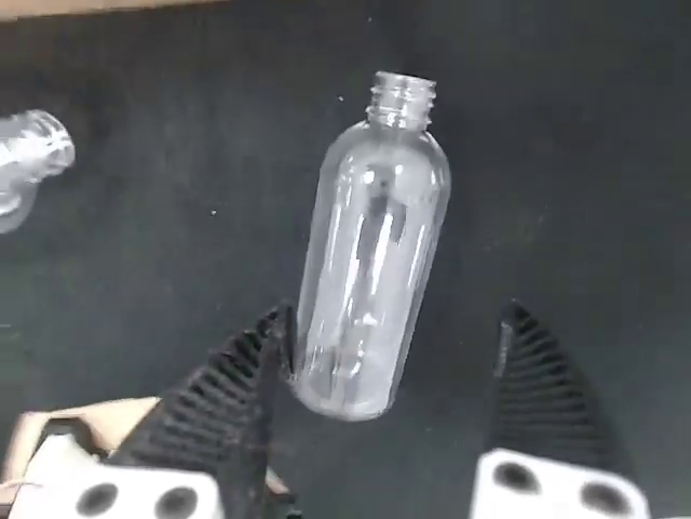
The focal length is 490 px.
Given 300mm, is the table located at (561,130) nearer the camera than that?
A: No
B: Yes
B

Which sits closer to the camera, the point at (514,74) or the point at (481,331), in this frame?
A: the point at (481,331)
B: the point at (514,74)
B

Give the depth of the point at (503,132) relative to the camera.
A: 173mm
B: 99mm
A

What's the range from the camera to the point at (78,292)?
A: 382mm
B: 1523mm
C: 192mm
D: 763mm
C

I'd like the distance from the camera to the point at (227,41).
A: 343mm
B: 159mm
B

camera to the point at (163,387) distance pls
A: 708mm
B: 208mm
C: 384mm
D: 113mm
B

